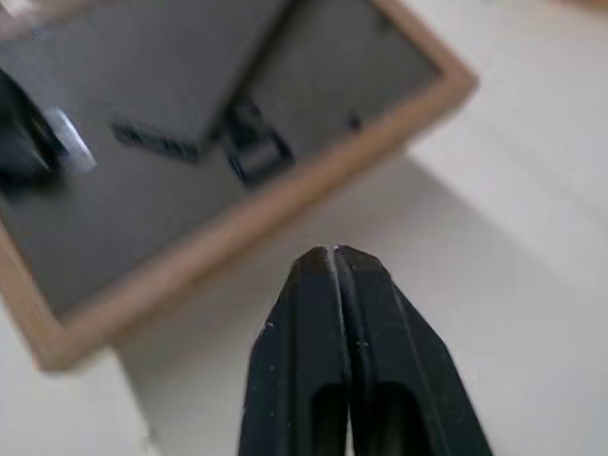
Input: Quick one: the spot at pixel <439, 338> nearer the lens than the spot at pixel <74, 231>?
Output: yes
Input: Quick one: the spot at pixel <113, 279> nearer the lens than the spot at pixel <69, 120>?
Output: yes
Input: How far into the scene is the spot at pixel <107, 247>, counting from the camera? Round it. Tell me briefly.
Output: The spot at pixel <107, 247> sits about 12 centimetres away.
